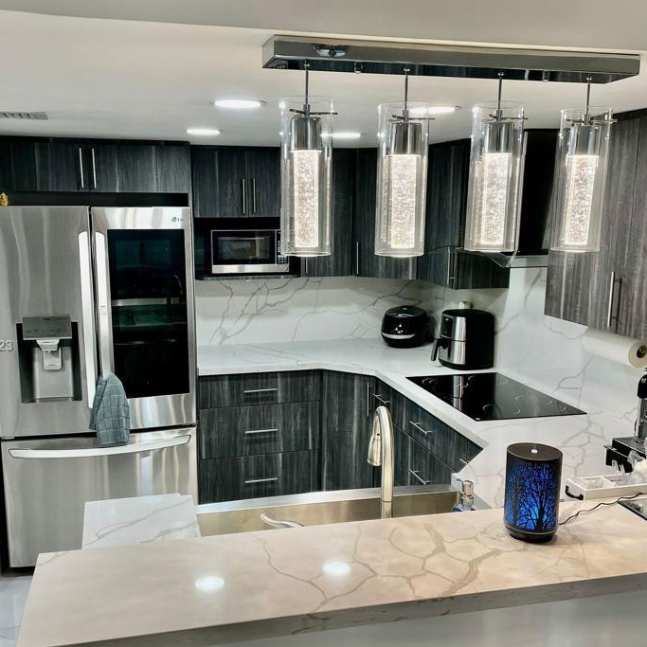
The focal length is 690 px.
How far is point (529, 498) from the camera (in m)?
1.553
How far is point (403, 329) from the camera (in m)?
4.402
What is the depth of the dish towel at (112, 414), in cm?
338.9
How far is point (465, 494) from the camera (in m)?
2.014
